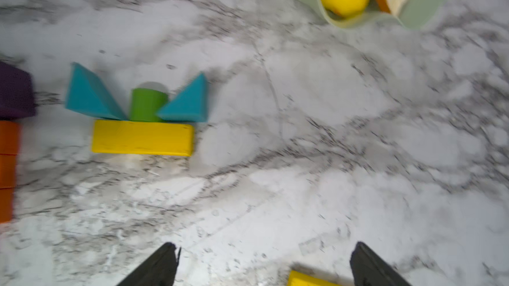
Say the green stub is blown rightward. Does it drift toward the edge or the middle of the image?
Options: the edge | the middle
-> the middle
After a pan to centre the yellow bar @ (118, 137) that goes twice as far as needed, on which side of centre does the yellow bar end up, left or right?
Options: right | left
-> right
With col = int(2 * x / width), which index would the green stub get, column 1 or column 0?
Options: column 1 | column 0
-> column 0
